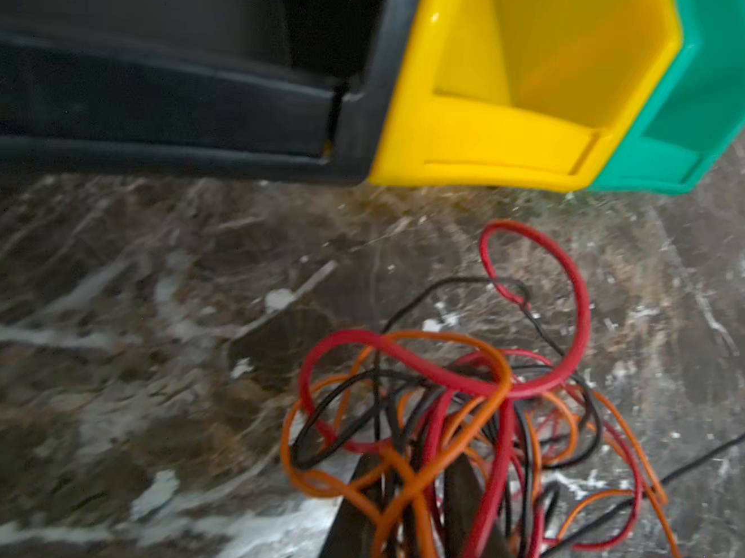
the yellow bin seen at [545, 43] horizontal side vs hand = right
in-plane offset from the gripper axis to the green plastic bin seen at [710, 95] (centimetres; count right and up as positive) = 19, 7
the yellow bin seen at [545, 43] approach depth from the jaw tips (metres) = 0.15
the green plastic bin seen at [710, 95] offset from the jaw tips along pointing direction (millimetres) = 190
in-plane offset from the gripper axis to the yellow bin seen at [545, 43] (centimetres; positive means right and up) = 7, 9
